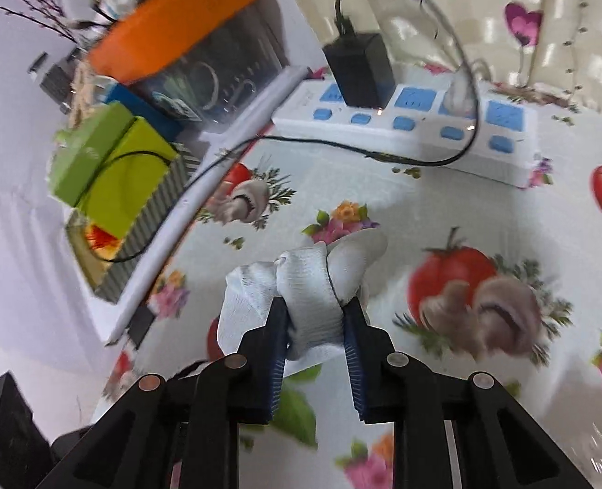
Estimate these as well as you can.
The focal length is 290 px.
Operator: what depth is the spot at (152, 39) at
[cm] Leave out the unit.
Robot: 20.9
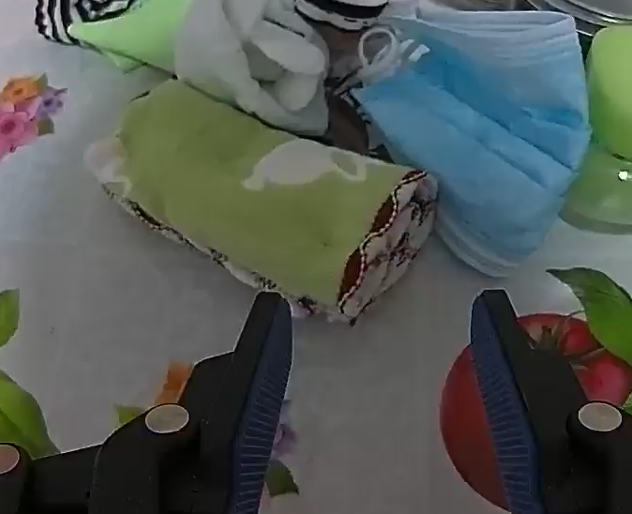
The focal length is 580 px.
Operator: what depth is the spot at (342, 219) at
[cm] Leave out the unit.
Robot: 16.1
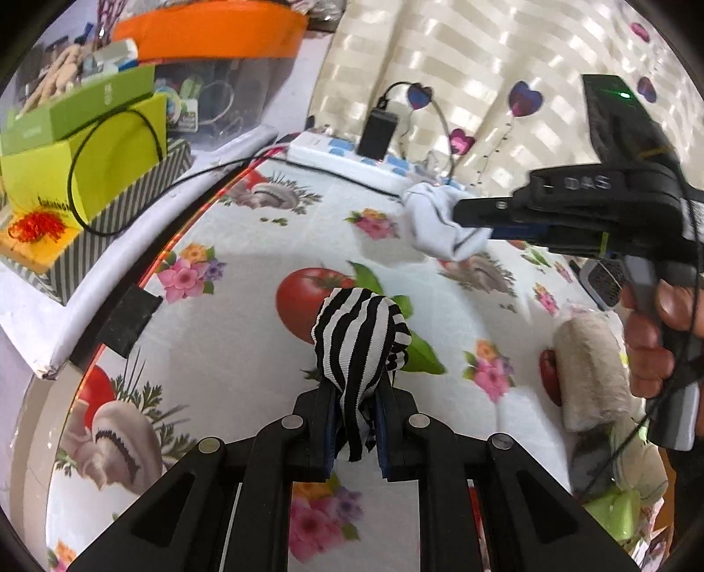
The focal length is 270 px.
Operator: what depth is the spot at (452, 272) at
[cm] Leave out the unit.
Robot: 25.6
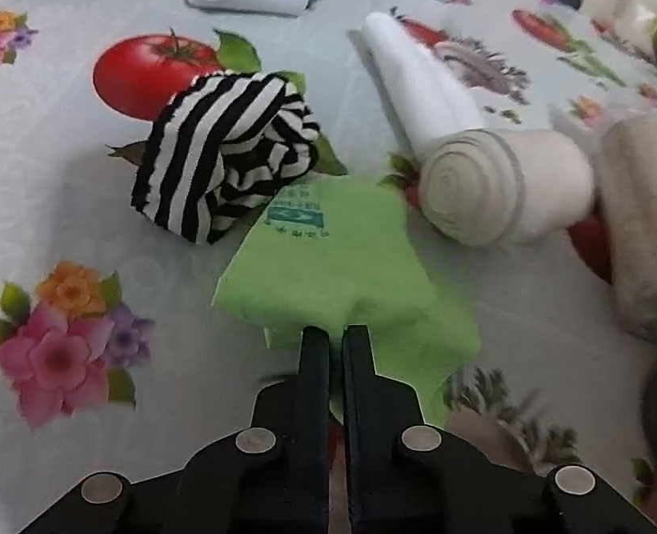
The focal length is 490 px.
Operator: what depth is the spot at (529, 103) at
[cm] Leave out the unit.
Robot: 28.8
